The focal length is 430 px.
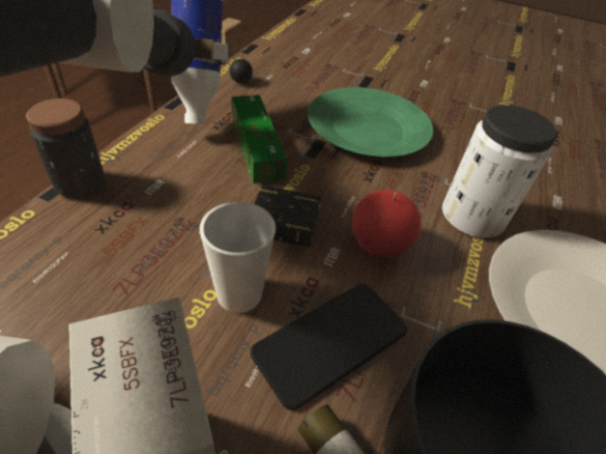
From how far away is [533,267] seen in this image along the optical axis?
529 millimetres

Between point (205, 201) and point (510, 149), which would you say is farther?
point (205, 201)

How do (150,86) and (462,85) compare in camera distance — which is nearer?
(462,85)

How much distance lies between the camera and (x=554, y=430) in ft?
1.275

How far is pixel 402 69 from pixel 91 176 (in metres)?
0.652

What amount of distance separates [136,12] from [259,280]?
0.261 metres

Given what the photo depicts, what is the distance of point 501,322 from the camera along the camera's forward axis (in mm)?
360

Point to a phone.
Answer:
(326,345)

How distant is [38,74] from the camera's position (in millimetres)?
2313

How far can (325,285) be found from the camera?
0.489m

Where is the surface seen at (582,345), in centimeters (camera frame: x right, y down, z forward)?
(29.6, 12.5, 45.9)

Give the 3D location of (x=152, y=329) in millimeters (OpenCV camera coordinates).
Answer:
(-84, 57, 239)

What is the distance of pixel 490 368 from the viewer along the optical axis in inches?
15.97

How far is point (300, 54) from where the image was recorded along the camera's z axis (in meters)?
0.905

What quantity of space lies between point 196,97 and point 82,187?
19.8cm

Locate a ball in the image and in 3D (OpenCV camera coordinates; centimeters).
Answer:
[241, 70], at (-11.0, -27.6, 76.4)

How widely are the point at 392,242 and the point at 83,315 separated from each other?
33.2 cm

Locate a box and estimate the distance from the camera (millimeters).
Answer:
(290,213), 525 millimeters

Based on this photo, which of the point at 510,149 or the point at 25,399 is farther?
the point at 510,149

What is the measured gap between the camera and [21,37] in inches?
9.45
